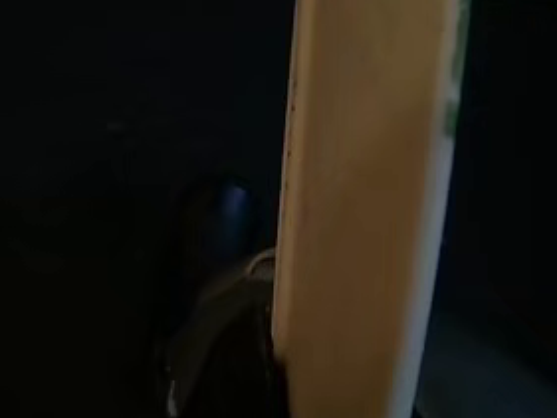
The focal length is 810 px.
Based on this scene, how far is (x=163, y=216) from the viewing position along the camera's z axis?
61.5 cm

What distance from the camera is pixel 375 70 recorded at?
0.068 meters

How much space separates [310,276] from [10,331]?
55.1cm

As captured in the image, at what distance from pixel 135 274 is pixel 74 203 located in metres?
0.070

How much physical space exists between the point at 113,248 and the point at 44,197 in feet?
0.208

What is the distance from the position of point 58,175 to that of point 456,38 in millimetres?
560

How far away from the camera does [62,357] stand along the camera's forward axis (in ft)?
1.952

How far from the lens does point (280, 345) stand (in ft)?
0.274

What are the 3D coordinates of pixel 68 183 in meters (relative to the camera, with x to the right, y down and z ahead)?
(-0.156, -0.019, 0.594)

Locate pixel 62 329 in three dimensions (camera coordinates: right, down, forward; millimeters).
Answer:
(-162, 90, 594)

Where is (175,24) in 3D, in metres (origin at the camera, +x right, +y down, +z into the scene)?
(-0.078, -0.139, 0.616)

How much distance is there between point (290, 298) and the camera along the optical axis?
82 mm

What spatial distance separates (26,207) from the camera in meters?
0.585

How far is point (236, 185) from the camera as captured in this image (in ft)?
2.054

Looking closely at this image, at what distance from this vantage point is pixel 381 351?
0.207 ft

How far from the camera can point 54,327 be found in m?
0.592
